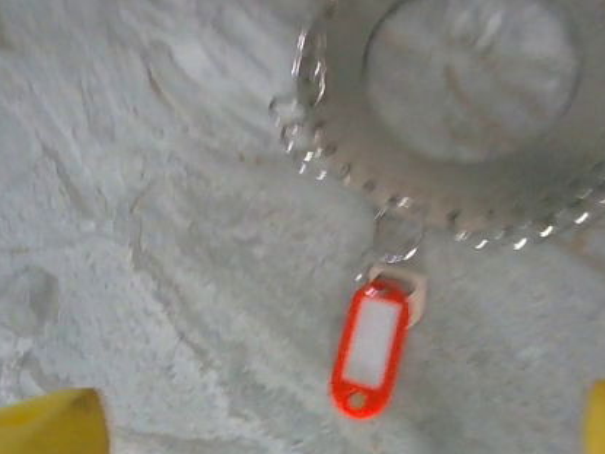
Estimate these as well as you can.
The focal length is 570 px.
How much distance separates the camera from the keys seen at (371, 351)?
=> 0.207 m.
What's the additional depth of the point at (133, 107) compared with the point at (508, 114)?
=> 0.043 m.
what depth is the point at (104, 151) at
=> 0.258 m.
